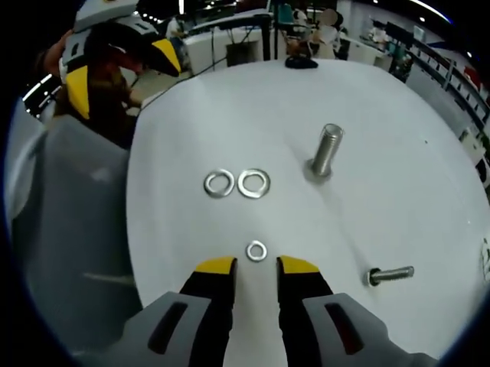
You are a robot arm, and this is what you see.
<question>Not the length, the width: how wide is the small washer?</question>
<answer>Around 1.9 cm, I'd say.</answer>
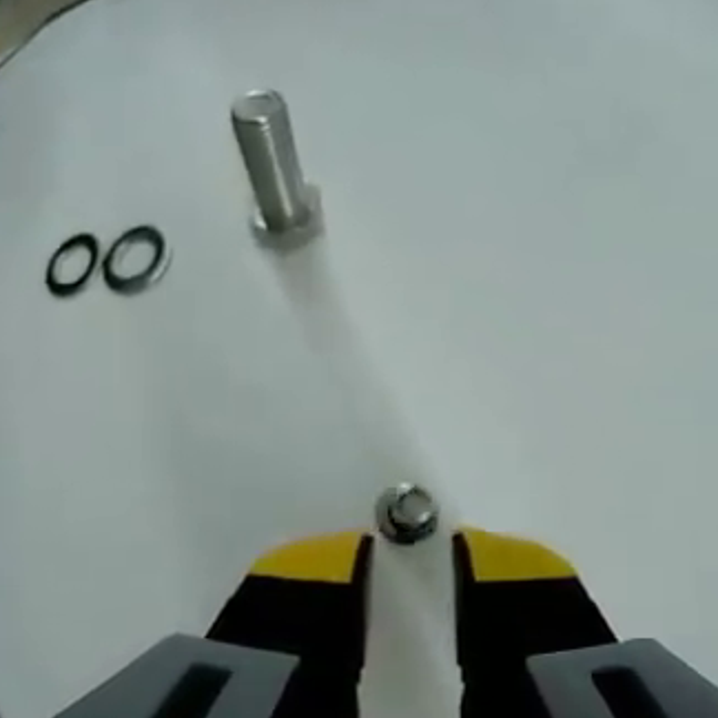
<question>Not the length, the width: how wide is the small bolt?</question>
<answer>Around 2.0 cm, I'd say.</answer>
